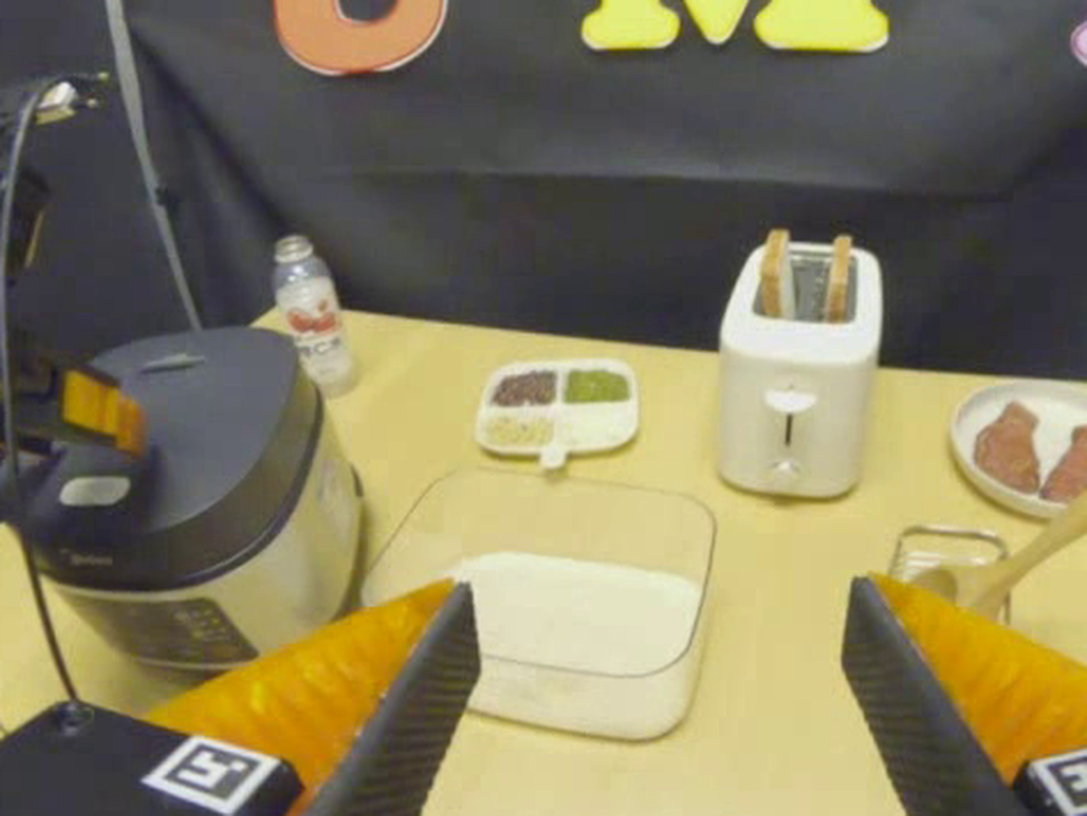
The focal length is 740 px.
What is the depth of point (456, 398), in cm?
76.7
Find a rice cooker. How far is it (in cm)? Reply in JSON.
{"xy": [191, 539], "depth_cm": 31.4}
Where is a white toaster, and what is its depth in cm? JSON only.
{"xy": [793, 359], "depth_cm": 54.2}
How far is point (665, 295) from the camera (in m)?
0.932
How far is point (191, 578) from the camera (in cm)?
31.3
